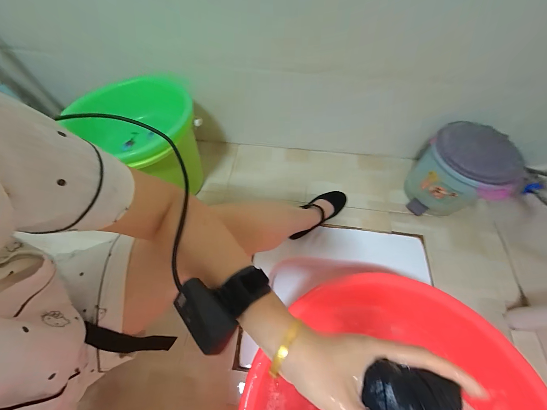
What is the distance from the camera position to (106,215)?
21.5 cm

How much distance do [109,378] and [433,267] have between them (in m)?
0.980

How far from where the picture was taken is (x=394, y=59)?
596 mm

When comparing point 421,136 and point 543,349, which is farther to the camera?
point 421,136

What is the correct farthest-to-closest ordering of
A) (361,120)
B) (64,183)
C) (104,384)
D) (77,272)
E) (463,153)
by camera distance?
(361,120) → (463,153) → (104,384) → (77,272) → (64,183)

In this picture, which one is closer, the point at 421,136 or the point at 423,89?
the point at 423,89

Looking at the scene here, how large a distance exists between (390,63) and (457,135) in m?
0.304

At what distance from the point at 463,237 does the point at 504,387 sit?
43.8 centimetres

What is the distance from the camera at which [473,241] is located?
2.532 feet

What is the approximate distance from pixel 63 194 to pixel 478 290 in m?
1.009

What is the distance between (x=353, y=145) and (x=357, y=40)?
0.473 meters

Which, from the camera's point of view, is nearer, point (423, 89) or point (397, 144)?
point (423, 89)

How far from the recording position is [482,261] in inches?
29.31

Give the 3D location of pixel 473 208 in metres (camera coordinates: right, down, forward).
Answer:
(0.696, 0.013, 0.800)

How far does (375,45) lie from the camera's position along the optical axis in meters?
0.551

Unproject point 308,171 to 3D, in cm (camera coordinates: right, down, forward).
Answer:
(13.5, -12.9, 89.0)

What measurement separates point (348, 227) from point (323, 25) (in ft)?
1.973

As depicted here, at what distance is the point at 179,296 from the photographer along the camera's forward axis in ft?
0.751

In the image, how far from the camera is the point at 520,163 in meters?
0.653

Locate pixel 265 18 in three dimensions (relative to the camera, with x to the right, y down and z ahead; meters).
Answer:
(-0.010, -0.248, 0.306)

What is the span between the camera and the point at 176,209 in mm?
280

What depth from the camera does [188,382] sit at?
0.586m

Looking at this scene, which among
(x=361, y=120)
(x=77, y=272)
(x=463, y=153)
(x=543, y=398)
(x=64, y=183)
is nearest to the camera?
(x=64, y=183)
